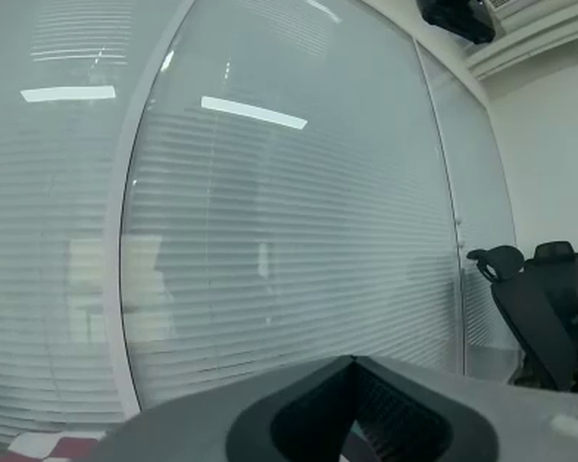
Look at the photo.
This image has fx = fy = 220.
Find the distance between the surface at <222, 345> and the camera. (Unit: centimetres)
about 39.9 centimetres
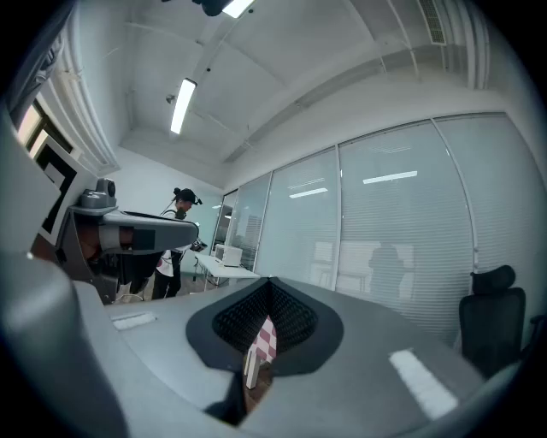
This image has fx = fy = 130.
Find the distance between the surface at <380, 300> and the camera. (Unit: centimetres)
about 65.4 centimetres
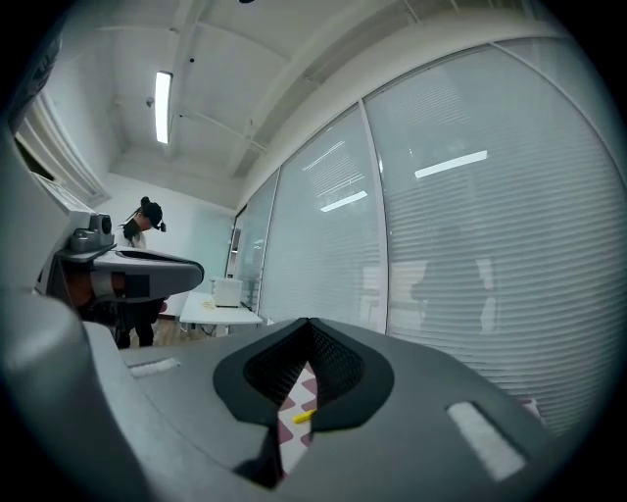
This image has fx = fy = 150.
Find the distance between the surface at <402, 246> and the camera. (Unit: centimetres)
about 48.4 centimetres
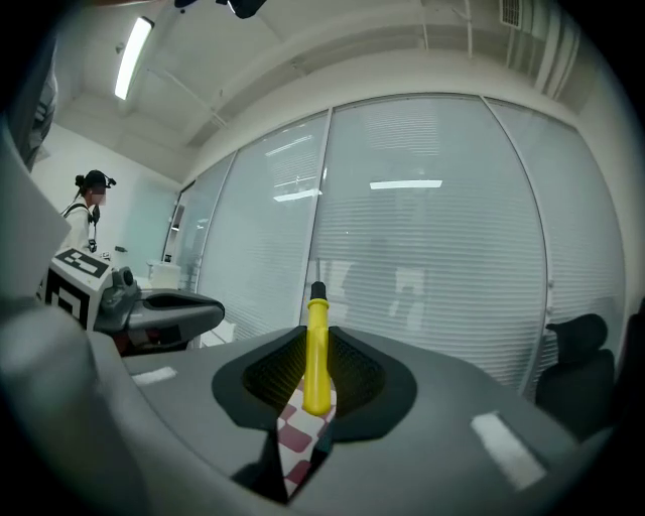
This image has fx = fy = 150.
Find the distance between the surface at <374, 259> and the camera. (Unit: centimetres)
about 56.8 centimetres
